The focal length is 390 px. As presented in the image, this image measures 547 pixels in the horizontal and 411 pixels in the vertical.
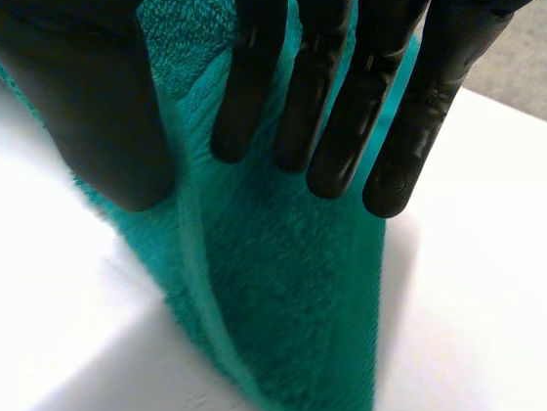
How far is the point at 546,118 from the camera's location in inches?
19.75

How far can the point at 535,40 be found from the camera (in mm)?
478

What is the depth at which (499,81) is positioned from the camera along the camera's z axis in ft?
1.680

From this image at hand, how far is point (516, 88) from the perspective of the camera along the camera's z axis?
506 millimetres

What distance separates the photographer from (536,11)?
0.467m
